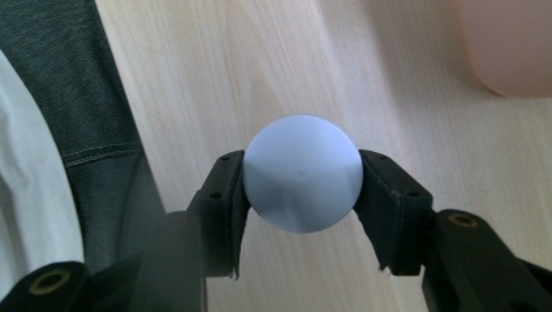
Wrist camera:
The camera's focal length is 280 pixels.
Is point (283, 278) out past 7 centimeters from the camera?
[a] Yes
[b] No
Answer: [a] Yes
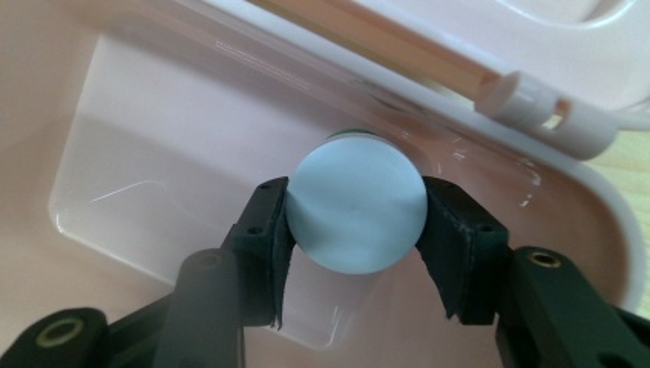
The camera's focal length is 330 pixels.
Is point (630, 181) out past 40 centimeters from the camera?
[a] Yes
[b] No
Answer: [b] No
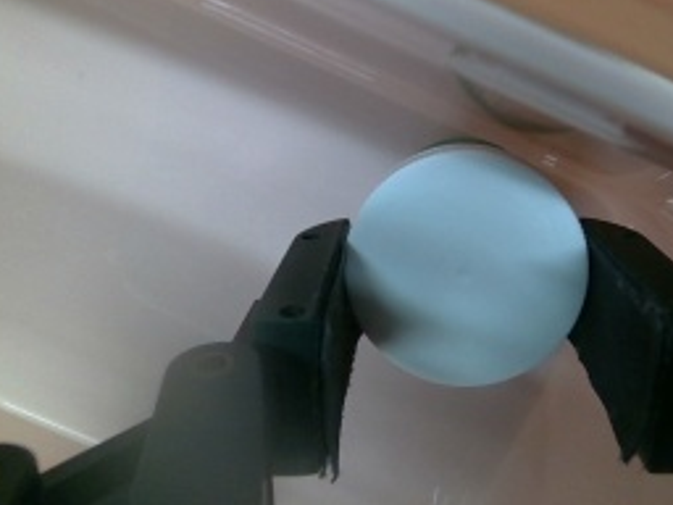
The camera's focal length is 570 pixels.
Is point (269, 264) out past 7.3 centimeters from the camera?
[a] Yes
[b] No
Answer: [a] Yes
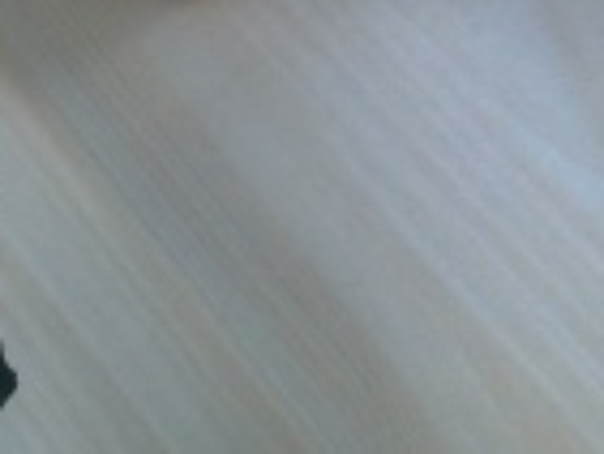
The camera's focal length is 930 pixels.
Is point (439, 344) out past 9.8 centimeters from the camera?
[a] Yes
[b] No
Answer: [a] Yes
